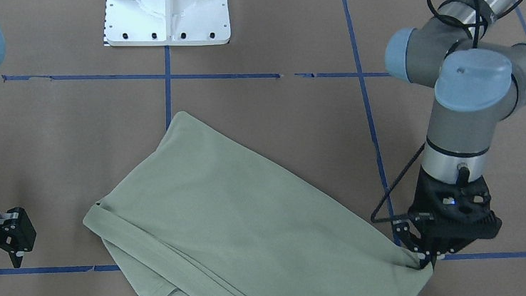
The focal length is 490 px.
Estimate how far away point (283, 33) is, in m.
1.06
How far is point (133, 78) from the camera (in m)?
0.99
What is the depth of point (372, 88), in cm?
101.2
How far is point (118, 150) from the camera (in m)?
0.92
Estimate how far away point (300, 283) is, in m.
0.82
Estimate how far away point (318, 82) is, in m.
1.01
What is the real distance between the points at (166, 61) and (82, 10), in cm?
22.9
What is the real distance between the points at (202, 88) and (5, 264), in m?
0.50
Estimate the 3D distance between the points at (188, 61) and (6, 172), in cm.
42.3
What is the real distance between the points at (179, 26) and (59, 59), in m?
0.26
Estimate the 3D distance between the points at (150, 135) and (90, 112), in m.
0.13
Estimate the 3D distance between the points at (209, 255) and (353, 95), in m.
0.46
